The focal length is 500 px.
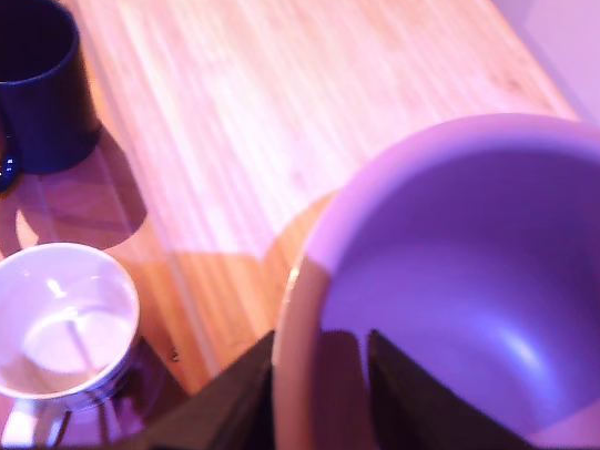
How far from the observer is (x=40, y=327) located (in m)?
0.33

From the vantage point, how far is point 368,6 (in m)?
0.36

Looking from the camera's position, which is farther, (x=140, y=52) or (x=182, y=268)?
(x=140, y=52)

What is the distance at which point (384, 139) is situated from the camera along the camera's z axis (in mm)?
302

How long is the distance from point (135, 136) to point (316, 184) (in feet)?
0.32

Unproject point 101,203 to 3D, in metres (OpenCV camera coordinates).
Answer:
(-0.152, -0.016, 0.394)

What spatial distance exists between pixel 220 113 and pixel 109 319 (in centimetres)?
15.9

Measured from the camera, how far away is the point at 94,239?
37.9cm

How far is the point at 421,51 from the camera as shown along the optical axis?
347mm

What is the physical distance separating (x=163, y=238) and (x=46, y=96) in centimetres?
15.8

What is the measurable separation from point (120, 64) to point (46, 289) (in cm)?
14.1

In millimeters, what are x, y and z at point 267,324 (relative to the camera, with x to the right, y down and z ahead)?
(-15, 46, 232)

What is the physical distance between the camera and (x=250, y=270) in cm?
24.2

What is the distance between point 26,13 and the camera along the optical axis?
1.153 feet

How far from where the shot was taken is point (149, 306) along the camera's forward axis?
36.4 centimetres

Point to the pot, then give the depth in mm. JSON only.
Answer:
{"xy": [486, 284], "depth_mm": 171}

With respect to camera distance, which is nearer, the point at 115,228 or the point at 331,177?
the point at 331,177

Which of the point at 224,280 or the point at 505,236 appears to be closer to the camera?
the point at 505,236
